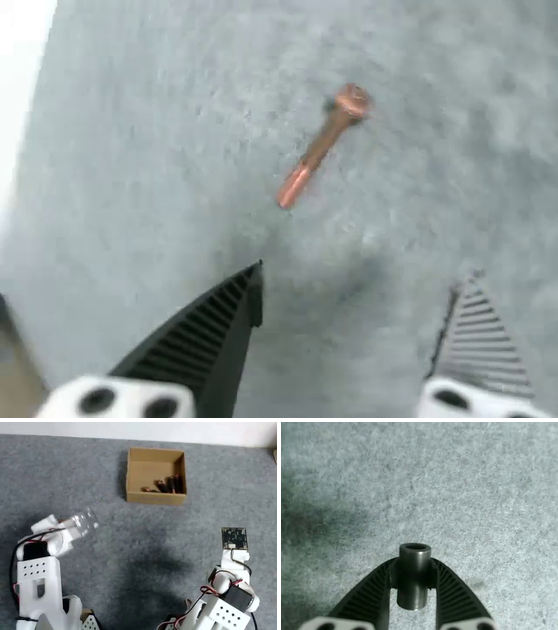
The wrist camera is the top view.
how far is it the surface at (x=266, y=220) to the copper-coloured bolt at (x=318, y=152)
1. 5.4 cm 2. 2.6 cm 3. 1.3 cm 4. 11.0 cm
1

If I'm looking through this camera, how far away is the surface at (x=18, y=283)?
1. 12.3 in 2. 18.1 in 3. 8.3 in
2

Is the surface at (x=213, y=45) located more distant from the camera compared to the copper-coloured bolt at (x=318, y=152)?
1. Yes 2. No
1

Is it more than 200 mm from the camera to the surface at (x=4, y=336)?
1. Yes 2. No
1

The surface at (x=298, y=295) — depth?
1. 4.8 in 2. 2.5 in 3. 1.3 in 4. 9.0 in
4

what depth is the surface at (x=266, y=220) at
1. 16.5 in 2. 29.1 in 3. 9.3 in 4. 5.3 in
3

